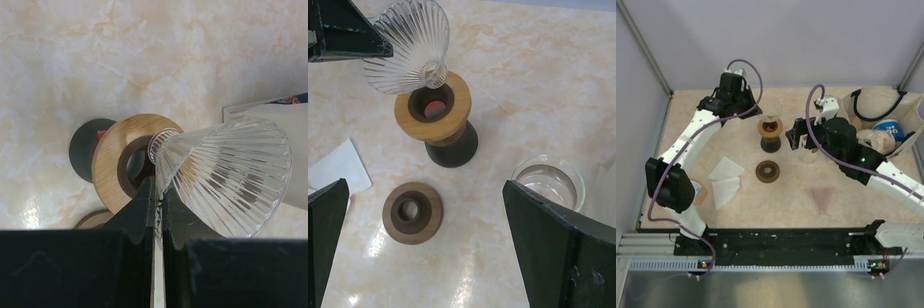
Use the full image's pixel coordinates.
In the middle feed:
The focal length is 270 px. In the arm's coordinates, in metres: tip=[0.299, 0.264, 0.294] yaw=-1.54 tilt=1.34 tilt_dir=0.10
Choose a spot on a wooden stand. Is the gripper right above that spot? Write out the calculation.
Wooden stand: at (436, 117)
Where the gripper would land: (480, 244)
Offset right in the picture: about -0.025 m
Offset up in the picture: about 0.131 m
Picture right, in the arm's axes = (cos(yaw), sin(yaw)) = (cos(-1.54), sin(-1.54)) = (0.031, -1.000)
Picture up, in the arm's axes = (-sin(yaw), cos(yaw)) = (1.000, 0.031)
Move = offset right * picture right + offset up * picture up = -0.025 * (0.031, -1.000) + 0.131 * (1.000, 0.031) = (0.130, 0.029) m
Target = tip + move = (0.299, 0.264) + (0.130, 0.029) = (0.429, 0.293) m
Distance to move = sqrt(0.130^2 + 0.029^2) = 0.133 m
Lined up (within 0.02 m)? 0.133 >= 0.02, so no
